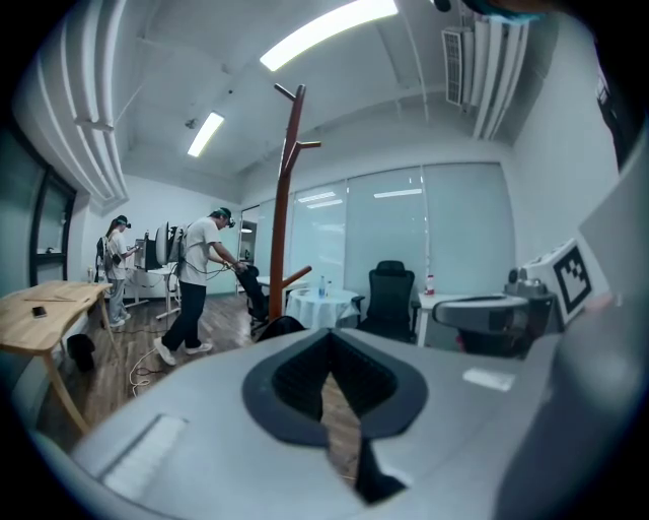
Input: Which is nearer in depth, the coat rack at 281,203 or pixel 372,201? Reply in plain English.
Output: The coat rack at 281,203, by the look of it.
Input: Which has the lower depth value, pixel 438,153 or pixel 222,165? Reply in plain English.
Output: pixel 438,153
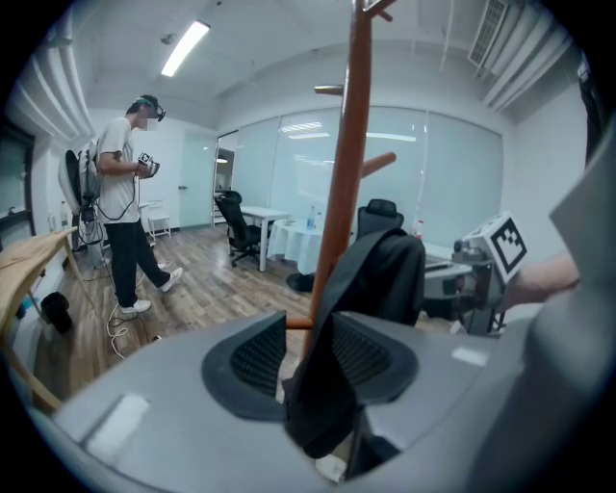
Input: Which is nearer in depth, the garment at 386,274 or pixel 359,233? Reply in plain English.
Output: The garment at 386,274, by the look of it.
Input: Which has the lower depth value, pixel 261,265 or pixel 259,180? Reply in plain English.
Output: pixel 261,265
